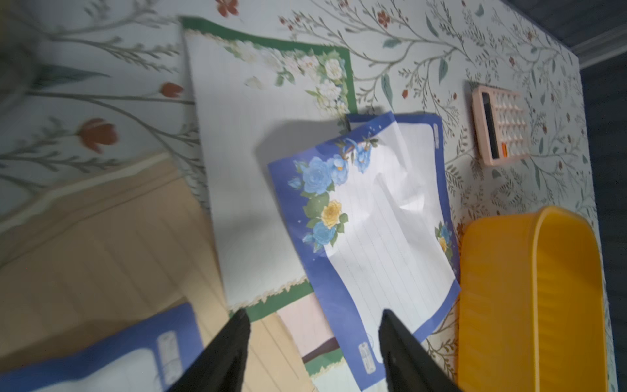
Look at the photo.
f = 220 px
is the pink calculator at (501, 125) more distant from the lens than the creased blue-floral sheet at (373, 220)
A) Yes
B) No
A
